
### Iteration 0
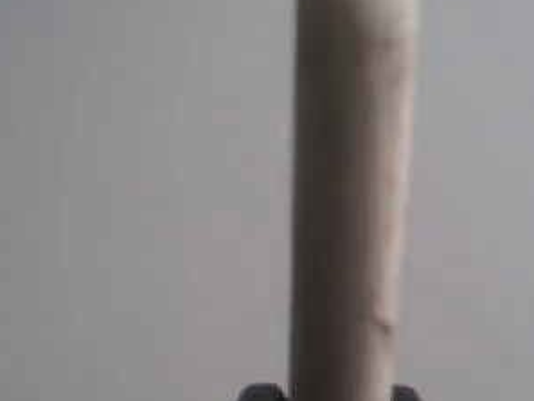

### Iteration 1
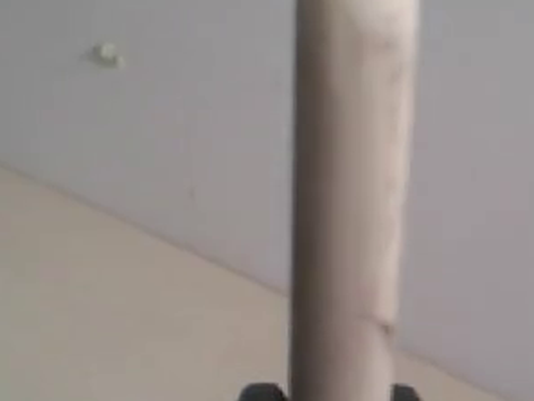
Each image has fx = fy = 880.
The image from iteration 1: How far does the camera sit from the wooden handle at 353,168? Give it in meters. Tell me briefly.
Depth: 0.079m.
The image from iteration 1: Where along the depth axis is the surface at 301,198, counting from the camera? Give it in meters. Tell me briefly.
0.082m from the camera.
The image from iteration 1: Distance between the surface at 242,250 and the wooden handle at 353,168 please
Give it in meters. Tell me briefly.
Approximately 0.554m.
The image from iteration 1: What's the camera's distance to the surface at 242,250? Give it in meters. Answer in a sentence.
The surface at 242,250 sits about 0.631m away.
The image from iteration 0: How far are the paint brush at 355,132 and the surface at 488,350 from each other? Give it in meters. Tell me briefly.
Just about 0.529m.
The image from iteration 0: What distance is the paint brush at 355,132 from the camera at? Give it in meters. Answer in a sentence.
It's roughly 0.075m from the lens.
